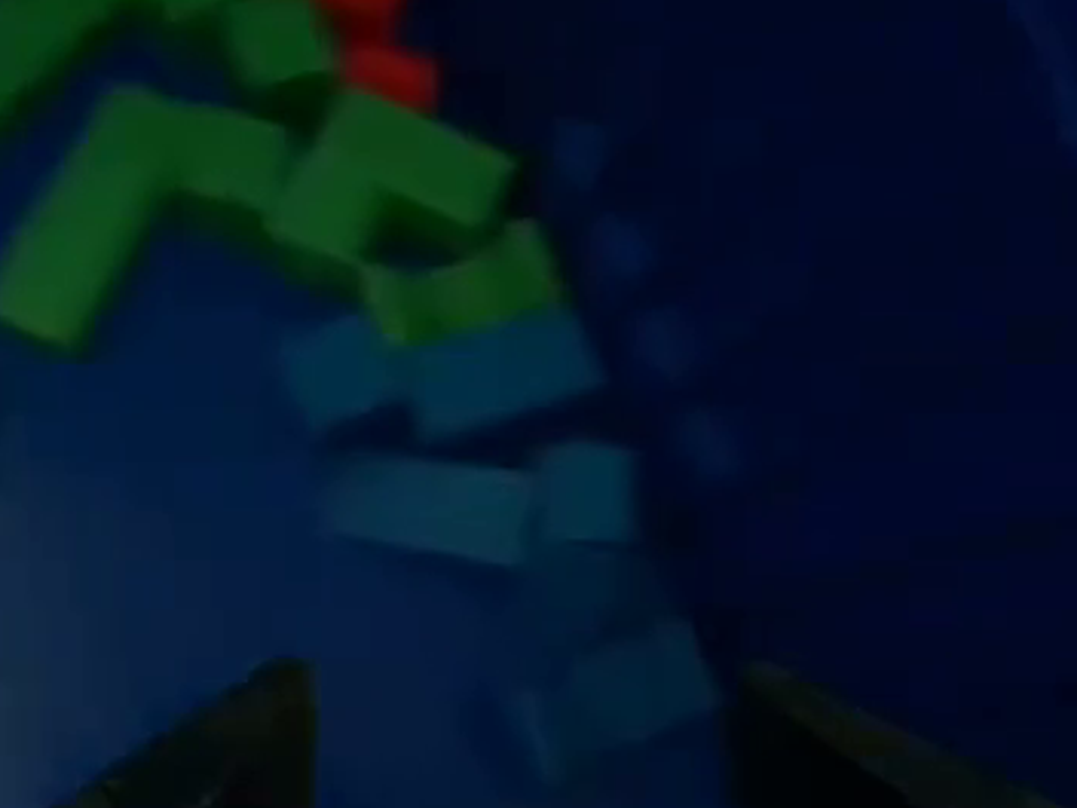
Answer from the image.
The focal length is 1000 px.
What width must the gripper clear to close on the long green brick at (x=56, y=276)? approximately 1.3 inches
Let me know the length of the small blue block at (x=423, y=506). approximately 2.4 inches
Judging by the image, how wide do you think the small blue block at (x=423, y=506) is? approximately 1.0 inches
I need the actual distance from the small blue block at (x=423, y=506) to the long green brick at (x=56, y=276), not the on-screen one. approximately 4.9 inches
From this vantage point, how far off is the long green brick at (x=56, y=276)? approximately 11.3 inches
